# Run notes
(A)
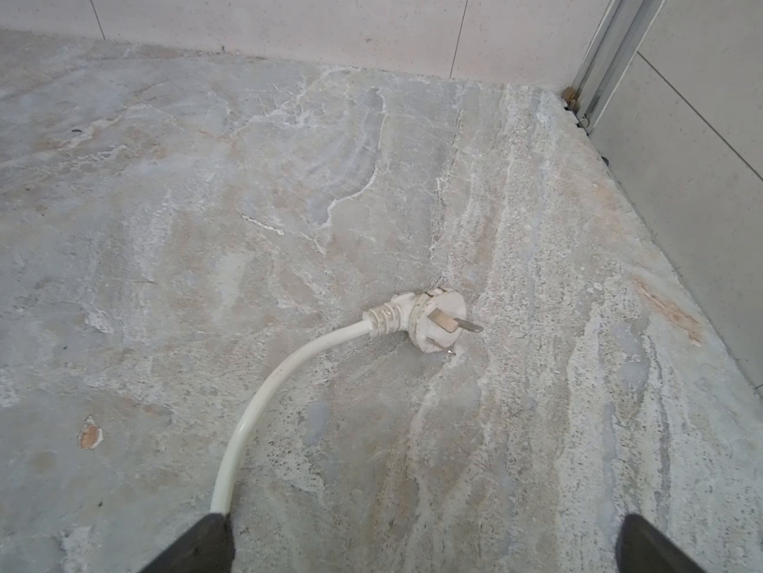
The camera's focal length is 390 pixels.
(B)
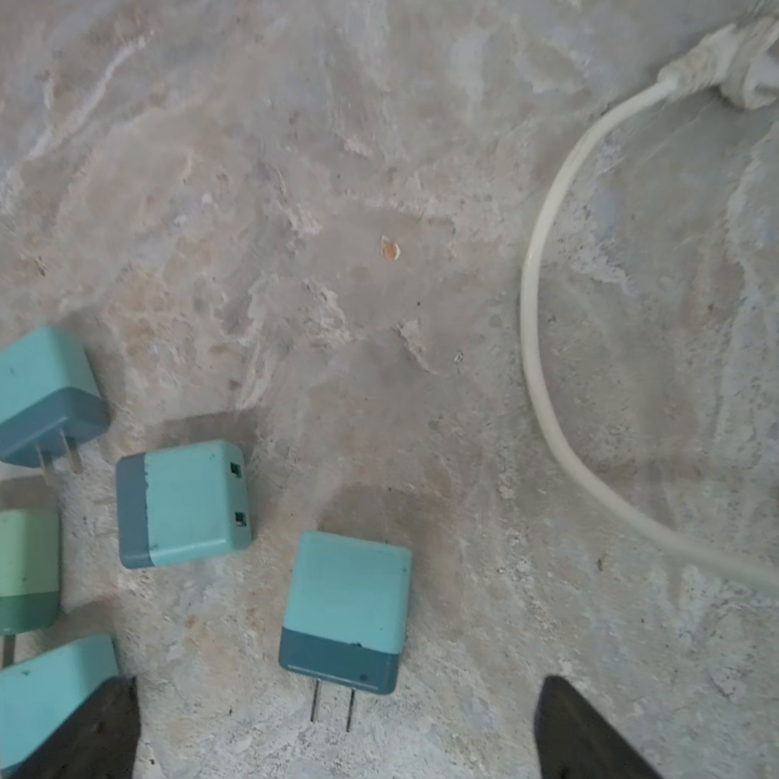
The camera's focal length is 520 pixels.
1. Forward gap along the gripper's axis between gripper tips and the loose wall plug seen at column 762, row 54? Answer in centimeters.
About 15.5 centimeters, forward only.
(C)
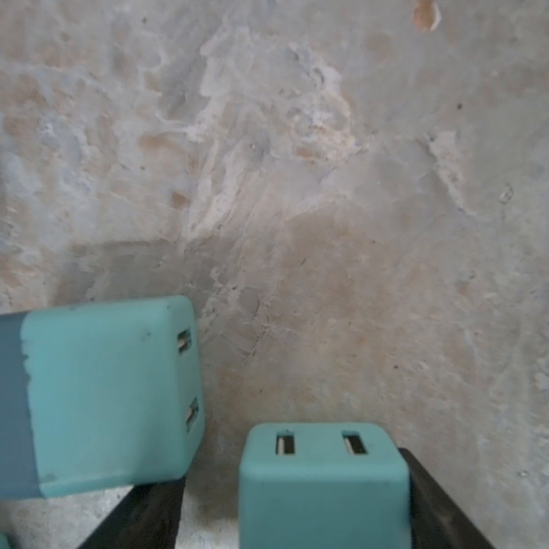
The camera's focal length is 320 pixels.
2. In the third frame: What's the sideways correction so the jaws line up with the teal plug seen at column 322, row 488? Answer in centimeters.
My estimate is 1.1 centimeters to the right.
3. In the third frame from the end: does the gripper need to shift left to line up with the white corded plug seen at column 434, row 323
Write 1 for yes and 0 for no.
0
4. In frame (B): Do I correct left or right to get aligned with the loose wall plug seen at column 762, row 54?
Hmm, right.
